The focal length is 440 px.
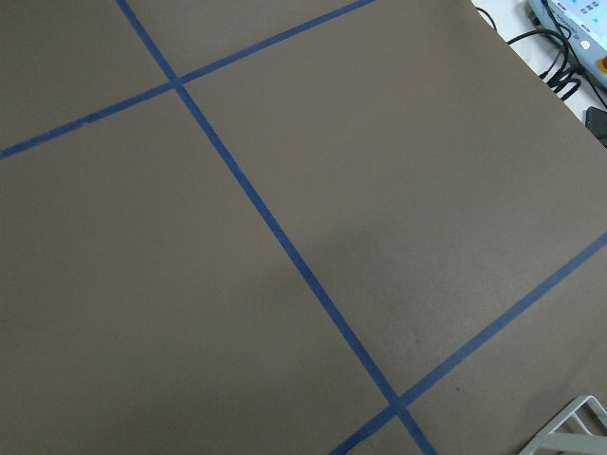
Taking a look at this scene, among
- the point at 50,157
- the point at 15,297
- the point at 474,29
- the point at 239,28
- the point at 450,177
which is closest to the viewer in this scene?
the point at 15,297

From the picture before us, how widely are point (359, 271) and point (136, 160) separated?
24.7cm

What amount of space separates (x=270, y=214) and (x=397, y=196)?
136 millimetres

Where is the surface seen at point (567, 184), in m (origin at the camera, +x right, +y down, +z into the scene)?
(0.301, -0.048, 0.502)

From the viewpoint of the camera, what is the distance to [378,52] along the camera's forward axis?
53.1 centimetres

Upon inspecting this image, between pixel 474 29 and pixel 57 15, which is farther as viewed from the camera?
pixel 474 29

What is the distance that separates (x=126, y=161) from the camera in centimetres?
43.3

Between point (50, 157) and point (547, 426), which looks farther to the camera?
point (50, 157)

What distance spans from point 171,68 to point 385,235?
0.294 m

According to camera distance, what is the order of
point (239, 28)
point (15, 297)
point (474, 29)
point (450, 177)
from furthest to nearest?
point (474, 29), point (239, 28), point (450, 177), point (15, 297)

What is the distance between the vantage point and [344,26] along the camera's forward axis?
1.766 feet

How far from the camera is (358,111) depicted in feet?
1.626

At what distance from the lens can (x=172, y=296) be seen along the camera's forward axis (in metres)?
0.393

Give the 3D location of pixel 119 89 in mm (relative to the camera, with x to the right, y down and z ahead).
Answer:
(-195, -144, 461)

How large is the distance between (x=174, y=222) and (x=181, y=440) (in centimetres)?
19.0

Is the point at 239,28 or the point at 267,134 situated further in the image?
the point at 239,28

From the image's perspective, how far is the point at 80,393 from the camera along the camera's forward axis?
0.355 meters

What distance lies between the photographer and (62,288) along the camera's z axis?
38.2 centimetres

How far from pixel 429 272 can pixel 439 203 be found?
0.079 meters

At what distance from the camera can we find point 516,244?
18.26 inches

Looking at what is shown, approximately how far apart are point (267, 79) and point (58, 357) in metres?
0.345

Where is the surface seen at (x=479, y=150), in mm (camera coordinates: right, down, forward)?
(199, -87, 501)

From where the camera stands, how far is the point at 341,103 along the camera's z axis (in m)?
0.496
